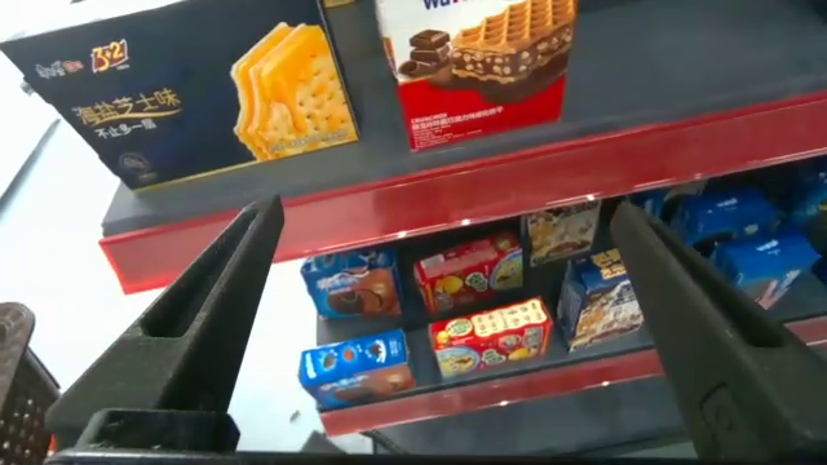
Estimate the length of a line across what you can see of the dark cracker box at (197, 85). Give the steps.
Actual size ≈ 14.9 cm
Opposite edges: (62, 115), (333, 56)
Apparent size = sqrt((333 - 62)^2 + (115 - 56)^2) = 277 px
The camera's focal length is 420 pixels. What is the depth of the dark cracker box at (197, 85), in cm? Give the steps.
Distance = focal length * actual size / apparent size = 420 * 14.9 / 277 = 22.6 cm
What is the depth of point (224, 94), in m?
0.232
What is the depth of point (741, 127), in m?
0.251
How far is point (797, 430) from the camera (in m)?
0.065
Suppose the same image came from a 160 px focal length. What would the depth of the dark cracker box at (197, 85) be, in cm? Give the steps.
Distance = focal length * actual size / apparent size = 160 * 14.9 / 277 = 8.6 cm
